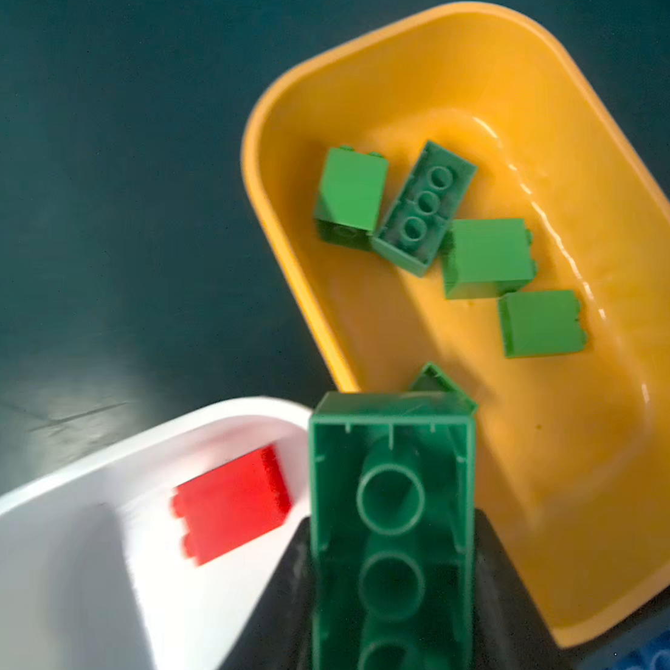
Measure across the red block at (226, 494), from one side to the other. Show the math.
Actual span ≈ 3.2 cm
Edge pixels: (215, 469), (248, 541)
Apparent span = √((248 - 215)² + (541 - 469)²) = 79 px
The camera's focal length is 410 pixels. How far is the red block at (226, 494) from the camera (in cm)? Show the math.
Distance from the camera = focal length · actual span / apparent span = 410 · 3.2 / 79 = 16.6 cm
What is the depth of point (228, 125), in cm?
25.0
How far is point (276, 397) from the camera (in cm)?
21.7
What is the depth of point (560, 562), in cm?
18.5
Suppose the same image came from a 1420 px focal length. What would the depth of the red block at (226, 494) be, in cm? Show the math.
Distance from the camera = focal length · actual span / apparent span = 1420 · 3.2 / 79 = 57.5 cm
